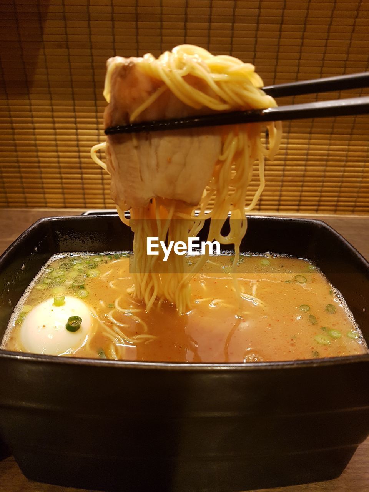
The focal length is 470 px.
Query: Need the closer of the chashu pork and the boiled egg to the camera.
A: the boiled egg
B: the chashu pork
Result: B
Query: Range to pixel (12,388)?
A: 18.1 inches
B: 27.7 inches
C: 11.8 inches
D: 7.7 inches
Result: D
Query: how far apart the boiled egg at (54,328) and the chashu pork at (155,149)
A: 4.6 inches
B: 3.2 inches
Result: A
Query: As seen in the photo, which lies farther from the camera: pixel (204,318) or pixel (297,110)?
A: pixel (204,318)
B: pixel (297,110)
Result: A
